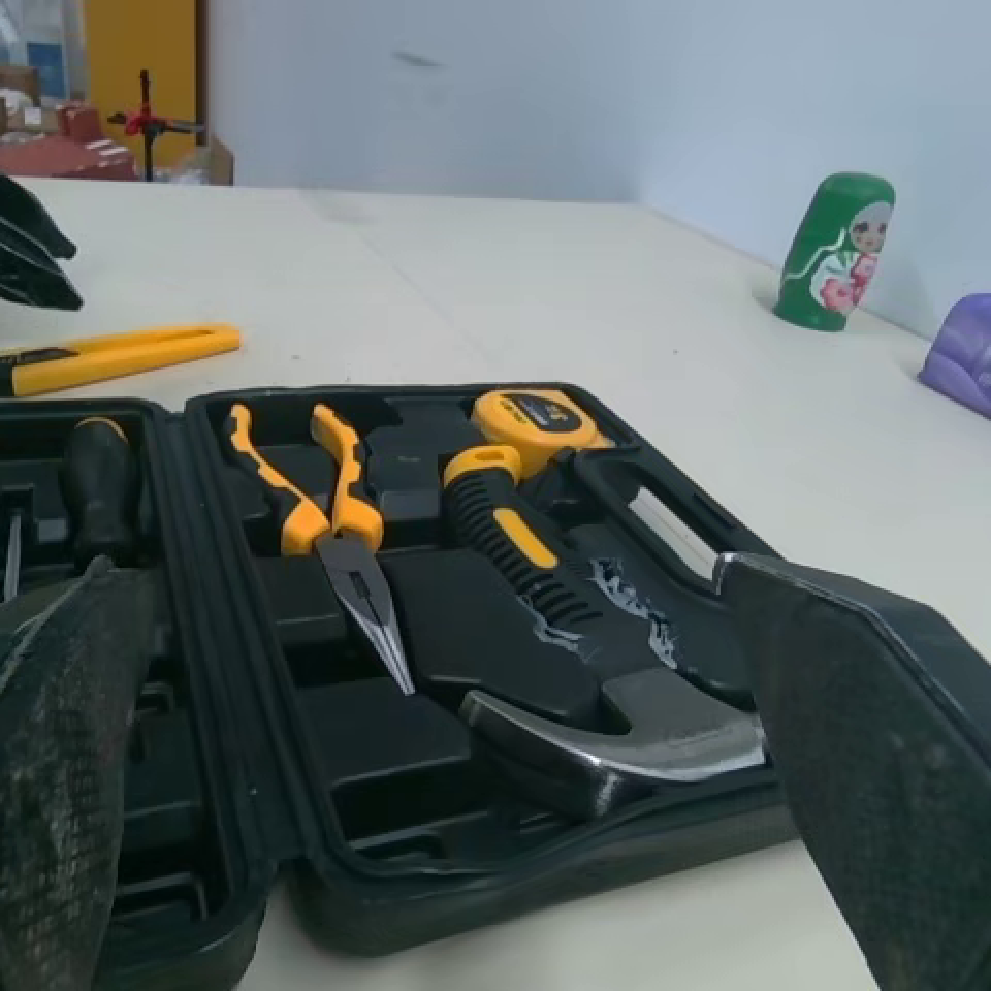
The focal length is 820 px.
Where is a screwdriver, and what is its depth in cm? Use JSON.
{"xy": [102, 490], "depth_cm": 27.0}
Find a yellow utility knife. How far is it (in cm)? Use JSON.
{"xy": [73, 362], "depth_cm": 38.5}
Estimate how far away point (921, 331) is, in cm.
63.0
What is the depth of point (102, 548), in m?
0.250
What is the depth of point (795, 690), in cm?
8.2
